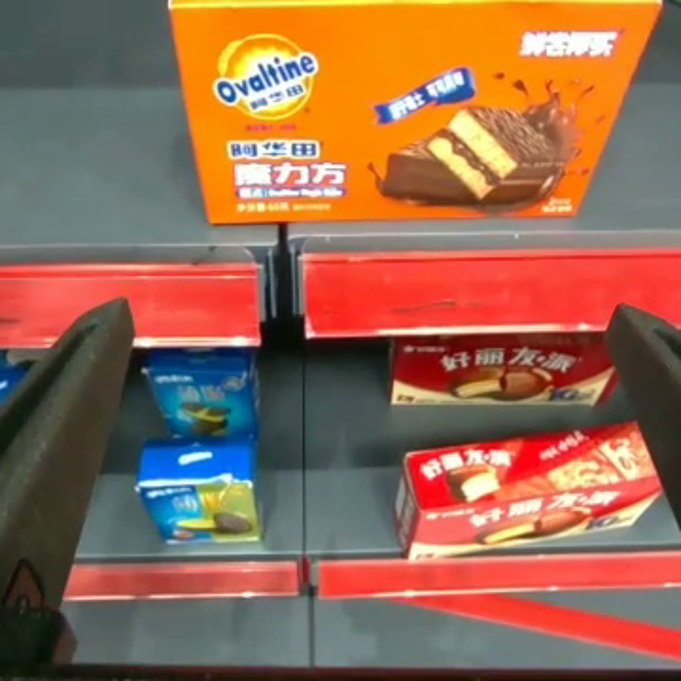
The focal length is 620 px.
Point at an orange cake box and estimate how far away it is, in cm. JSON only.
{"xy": [419, 104], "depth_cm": 25.5}
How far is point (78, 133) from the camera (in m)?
0.346
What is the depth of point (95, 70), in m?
0.388
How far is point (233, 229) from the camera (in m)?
0.299
